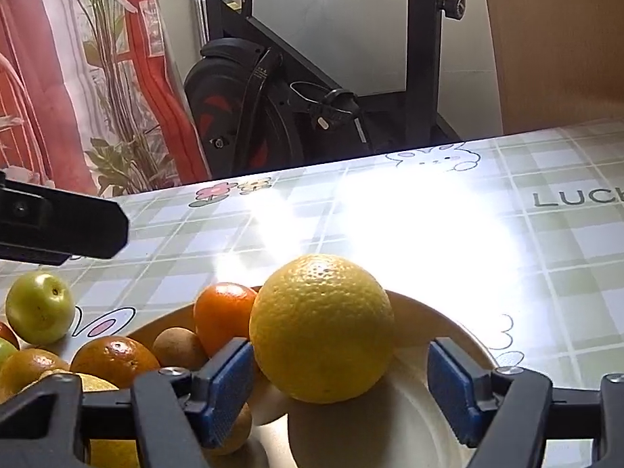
Operator: The lemon near (320, 315) — how wide is it in reality? Round it.
Robot: ~5 centimeters
Operator: how far the tan plate near (392, 435) from the lemon near (320, 315)
Round it.
Robot: ~5 centimeters
